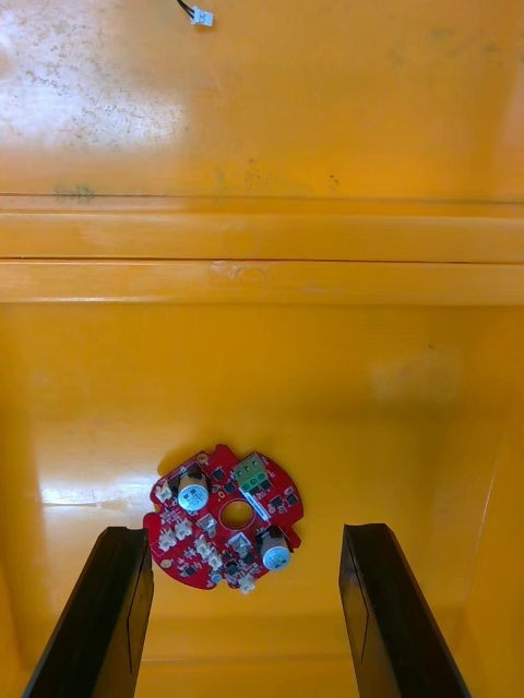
- In this picture, how far from the camera is the circuit board near (224,518)?
- Close to 25.0 cm.
- Let me know the depth of the surface at (318,666).
- Approximately 29.7 cm.
- Depth reading at the surface at (255,503)?
- 24.7 cm.
- Does the surface at (59,551) fall at a range of less than 20 cm from the camera? (yes/no)
- No
- Is it more than 10 cm from the camera to the surface at (249,659)? (yes/no)
- Yes
- quick q: the surface at (230,569) under 20 cm from the cam? (yes/no)
- No
- the depth at the surface at (191,309)?
- I'd estimate 21.5 cm.
- what's the real distance the circuit board near (224,518) to the surface at (255,503)
- The distance is about 2.1 cm.
